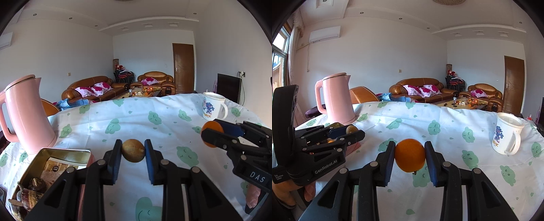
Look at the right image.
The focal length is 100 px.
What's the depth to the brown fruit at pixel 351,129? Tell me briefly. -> The estimated depth of the brown fruit at pixel 351,129 from the camera is 0.16 metres.
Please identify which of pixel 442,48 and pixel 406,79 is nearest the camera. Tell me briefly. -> Weighing pixel 442,48 against pixel 406,79 for camera distance, the nearer is pixel 406,79.
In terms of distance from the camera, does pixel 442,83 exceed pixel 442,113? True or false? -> True.
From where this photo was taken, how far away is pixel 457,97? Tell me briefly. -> Pixel 457,97 is at a depth of 3.21 metres.
